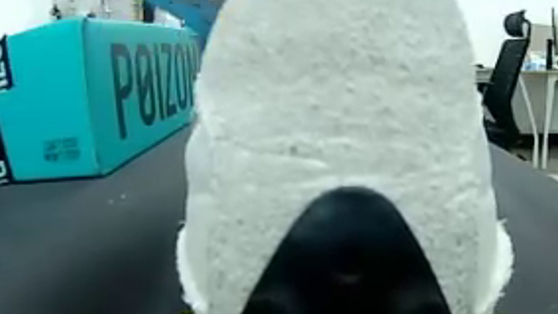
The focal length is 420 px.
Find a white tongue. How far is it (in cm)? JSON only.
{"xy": [336, 73], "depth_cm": 7.5}
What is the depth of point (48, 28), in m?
0.308
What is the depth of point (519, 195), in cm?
27.4
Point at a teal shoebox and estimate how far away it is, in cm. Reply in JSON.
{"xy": [65, 99], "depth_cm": 33.1}
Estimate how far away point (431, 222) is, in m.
0.075
